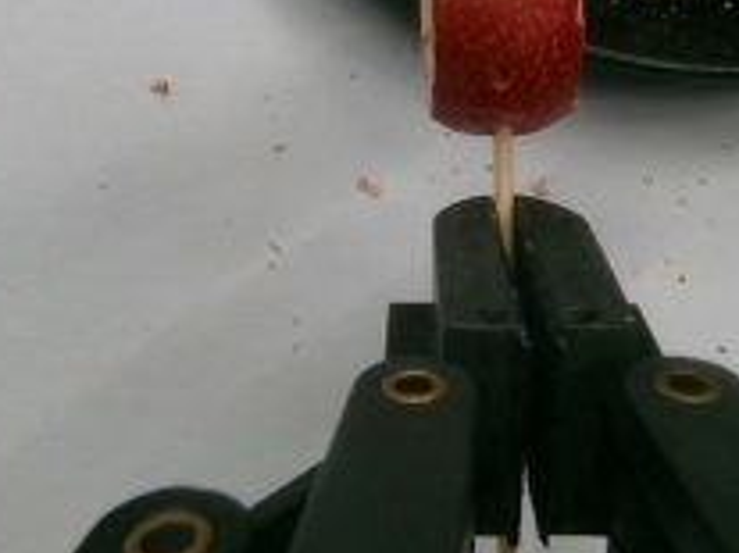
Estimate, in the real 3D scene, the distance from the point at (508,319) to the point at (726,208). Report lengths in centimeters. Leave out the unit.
11.7

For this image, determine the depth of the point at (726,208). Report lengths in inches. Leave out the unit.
6.7

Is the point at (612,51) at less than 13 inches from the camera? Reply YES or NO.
YES

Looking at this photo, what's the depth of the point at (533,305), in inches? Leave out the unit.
3.2

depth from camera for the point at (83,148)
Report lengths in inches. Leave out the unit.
6.6

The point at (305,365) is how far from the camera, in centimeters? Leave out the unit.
14.6

